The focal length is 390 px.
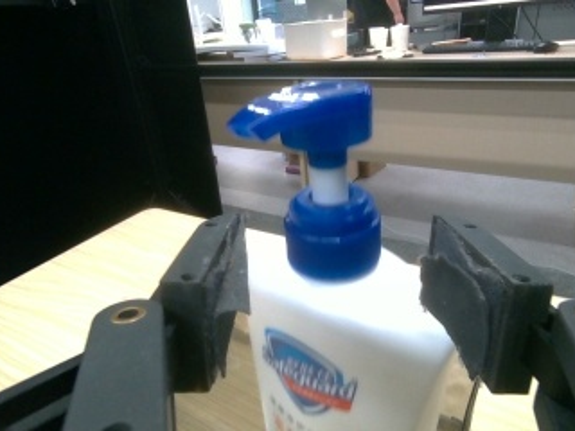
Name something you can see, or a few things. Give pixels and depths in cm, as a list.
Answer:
- bottle (342, 358): 13.9 cm

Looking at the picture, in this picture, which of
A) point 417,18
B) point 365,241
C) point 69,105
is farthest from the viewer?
point 417,18

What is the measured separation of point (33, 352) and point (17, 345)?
0.028 metres

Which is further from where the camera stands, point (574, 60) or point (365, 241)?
point (574, 60)

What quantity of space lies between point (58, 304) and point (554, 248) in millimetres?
1722

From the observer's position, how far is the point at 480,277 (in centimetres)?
7.8

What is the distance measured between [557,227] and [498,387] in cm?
197.1

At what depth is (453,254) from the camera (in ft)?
0.295

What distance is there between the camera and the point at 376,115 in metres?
1.571

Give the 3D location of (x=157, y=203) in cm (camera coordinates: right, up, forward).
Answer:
(-53.8, 4.8, 163.6)

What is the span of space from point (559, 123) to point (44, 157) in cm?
170.4

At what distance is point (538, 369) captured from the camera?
0.069m

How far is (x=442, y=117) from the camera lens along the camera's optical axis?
4.709 feet

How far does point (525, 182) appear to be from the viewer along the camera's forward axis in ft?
6.876

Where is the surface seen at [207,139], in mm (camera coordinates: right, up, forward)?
(-295, 284, 1464)

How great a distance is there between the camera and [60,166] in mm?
1354

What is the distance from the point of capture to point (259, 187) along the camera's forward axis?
8.026 feet

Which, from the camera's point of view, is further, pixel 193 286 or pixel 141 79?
pixel 141 79
